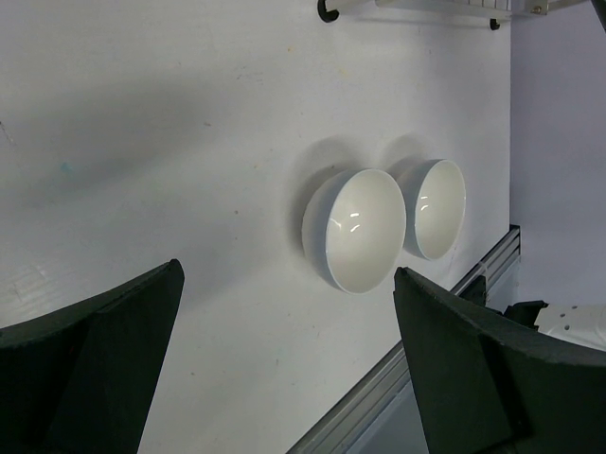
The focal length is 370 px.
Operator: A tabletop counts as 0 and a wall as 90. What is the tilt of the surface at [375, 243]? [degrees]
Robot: 76
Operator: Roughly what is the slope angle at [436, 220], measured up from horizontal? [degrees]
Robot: 57
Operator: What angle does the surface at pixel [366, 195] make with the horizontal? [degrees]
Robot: 84
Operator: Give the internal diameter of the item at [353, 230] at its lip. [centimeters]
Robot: 11.1
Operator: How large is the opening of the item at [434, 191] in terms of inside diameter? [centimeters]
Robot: 11.1
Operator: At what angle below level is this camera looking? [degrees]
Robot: 47
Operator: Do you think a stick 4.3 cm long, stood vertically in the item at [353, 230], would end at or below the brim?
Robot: Yes.
